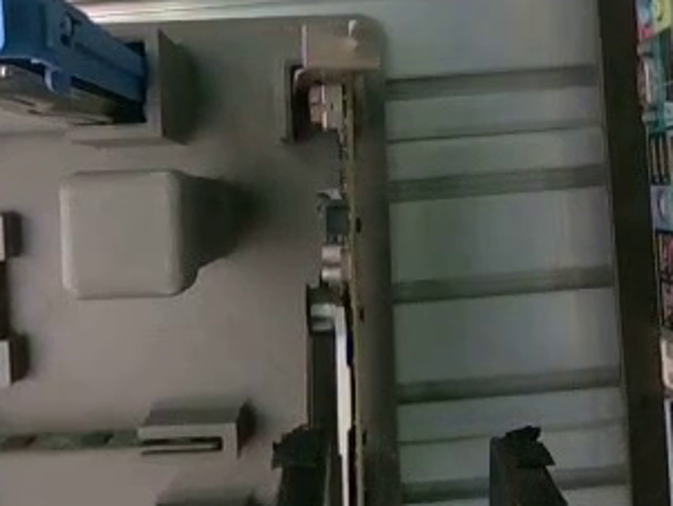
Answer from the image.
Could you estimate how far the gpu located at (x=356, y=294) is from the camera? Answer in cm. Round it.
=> about 27 centimeters
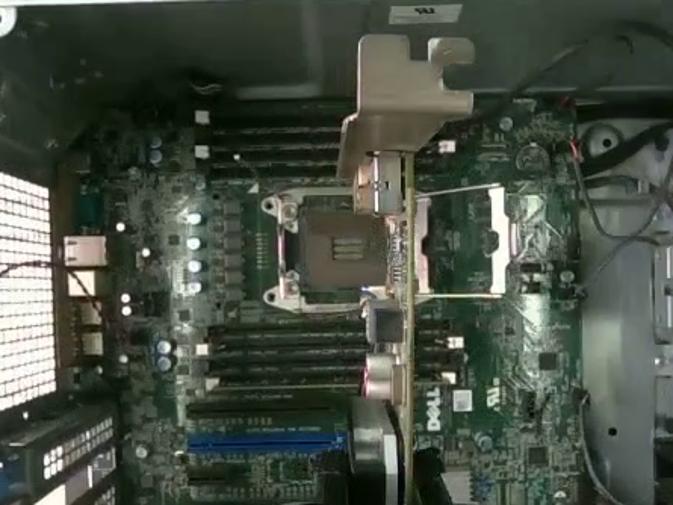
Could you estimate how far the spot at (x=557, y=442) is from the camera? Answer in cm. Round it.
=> about 36 centimeters
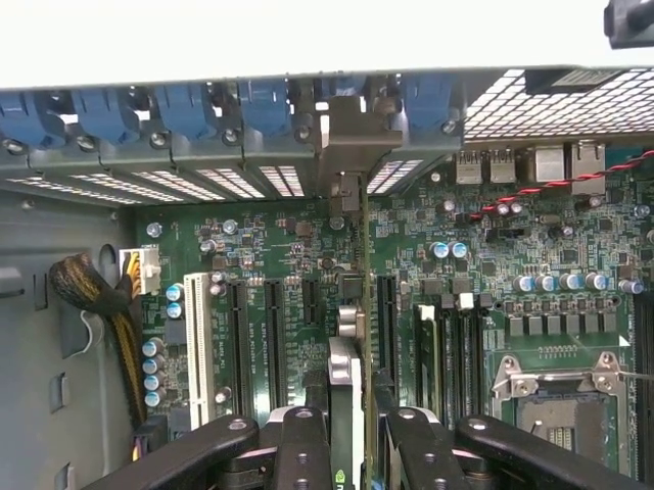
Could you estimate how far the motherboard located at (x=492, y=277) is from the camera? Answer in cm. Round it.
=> about 22 centimeters
